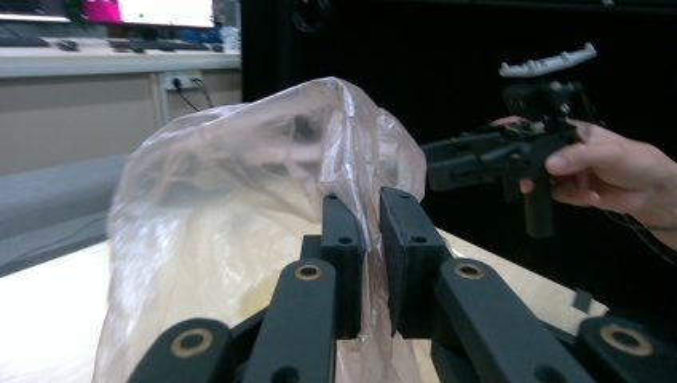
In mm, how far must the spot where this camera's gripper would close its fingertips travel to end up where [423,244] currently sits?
39

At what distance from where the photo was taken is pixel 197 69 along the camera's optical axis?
164.7 centimetres

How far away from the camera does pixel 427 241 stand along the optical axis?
3.05 inches

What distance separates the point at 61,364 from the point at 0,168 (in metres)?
1.397

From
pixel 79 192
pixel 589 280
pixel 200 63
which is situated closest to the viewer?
pixel 589 280

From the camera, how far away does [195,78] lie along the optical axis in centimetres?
165.8

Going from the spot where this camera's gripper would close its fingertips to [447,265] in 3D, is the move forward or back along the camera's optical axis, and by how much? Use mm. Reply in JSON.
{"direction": "back", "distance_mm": 40}

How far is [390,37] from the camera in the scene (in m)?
1.255

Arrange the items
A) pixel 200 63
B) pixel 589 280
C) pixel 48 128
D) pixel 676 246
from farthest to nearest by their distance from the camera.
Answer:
pixel 200 63
pixel 48 128
pixel 589 280
pixel 676 246

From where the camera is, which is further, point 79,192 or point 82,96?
point 79,192

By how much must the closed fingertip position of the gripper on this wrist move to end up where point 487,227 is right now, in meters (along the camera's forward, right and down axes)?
(1.020, 0.480, 0.109)

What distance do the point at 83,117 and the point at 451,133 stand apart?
145.6cm

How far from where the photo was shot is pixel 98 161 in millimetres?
2205

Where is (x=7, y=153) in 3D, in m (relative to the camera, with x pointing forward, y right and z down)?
(1.280, -1.232, -0.141)

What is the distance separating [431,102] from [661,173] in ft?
3.232

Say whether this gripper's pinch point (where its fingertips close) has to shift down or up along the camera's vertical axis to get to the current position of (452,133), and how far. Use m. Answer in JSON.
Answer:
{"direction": "up", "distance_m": 0.211}

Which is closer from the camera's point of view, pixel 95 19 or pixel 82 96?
pixel 82 96

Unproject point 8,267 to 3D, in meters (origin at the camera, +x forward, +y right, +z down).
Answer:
(1.339, -1.282, 0.294)

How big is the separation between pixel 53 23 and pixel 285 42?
1.074m

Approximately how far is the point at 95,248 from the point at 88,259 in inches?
1.06

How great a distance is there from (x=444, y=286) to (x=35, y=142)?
174.6 cm

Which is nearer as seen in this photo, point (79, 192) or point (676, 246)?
point (676, 246)

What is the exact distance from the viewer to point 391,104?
4.345 feet

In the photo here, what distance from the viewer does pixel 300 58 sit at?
5.094 feet

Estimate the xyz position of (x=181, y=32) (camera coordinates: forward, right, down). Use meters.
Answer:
(1.933, -0.884, -0.894)

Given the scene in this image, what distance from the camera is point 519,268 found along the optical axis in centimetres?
54.0

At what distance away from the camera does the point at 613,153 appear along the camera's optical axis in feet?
0.908
